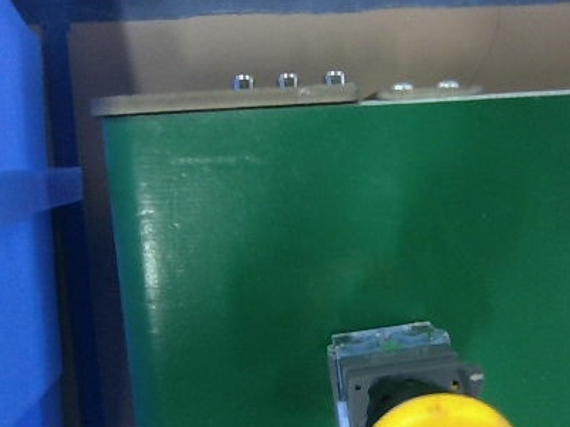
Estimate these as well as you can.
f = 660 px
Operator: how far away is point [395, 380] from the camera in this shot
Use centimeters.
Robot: roughly 18.2 centimeters
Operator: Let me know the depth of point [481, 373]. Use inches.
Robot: roughly 7.9 inches
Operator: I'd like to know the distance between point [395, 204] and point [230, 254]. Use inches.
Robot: roughly 2.1 inches
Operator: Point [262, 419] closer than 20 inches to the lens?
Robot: yes
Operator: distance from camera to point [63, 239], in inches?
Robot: roughly 10.7 inches
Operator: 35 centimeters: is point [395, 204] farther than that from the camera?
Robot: no
